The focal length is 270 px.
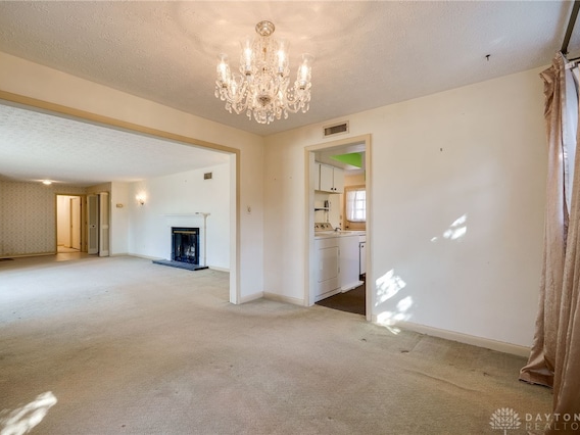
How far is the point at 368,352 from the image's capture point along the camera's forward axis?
2.60 meters

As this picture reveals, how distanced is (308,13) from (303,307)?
11.1 feet

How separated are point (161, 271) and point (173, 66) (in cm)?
536

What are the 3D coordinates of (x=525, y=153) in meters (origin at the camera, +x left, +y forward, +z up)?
(-2.15, 2.61, 0.59)

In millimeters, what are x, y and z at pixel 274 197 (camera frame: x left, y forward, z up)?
(270, 4347, 319)

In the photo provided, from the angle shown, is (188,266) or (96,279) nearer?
(96,279)

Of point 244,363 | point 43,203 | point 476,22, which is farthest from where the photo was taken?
point 43,203

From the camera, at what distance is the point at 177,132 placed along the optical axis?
11.0ft

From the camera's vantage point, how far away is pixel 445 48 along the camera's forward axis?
7.31 feet

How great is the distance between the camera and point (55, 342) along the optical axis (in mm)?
2642

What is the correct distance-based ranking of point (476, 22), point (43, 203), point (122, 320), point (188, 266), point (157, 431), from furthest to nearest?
point (43, 203), point (188, 266), point (122, 320), point (476, 22), point (157, 431)

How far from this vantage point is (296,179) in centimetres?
411

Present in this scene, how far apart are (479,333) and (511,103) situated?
224 centimetres

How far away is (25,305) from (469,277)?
5.73m

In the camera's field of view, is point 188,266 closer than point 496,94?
No

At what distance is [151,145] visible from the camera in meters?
4.86

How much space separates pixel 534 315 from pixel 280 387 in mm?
2373

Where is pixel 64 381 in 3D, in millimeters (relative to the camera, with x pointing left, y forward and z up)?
(1748, 2019, -1268)

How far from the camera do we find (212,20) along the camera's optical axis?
1836 mm

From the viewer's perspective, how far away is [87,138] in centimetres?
434

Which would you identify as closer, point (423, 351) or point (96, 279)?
point (423, 351)

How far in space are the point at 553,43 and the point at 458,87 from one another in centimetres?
77

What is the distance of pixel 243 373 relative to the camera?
220 centimetres
